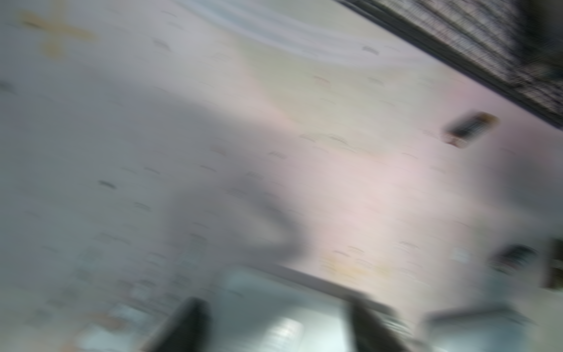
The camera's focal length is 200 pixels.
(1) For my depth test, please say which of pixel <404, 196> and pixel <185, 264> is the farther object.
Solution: The more distant is pixel <404, 196>.
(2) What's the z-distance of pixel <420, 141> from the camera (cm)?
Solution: About 15.0 centimeters.
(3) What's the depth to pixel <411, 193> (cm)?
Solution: Close to 14.8 centimeters.
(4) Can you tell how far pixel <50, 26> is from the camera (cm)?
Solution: 8.3 centimeters, roughly.
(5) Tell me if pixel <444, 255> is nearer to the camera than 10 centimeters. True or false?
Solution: False.
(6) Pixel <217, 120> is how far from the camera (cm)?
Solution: The depth is 10.4 centimeters.
